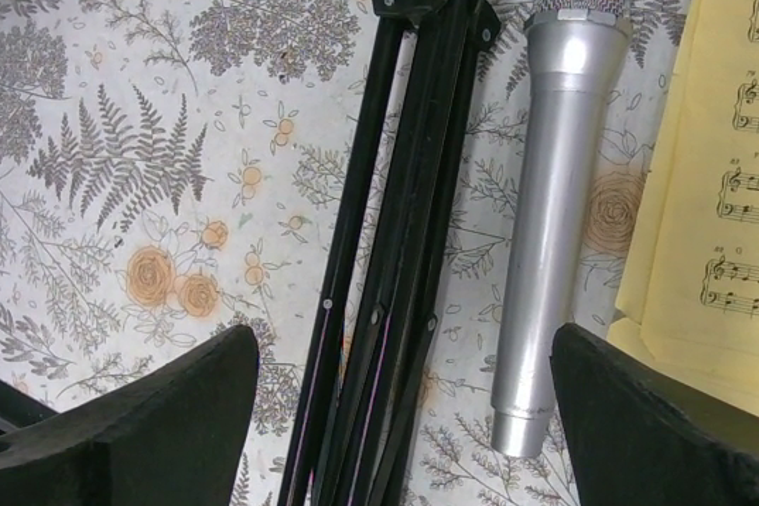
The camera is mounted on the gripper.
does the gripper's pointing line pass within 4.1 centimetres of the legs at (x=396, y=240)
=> No.
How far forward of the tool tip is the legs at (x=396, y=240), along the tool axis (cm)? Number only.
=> 10.0
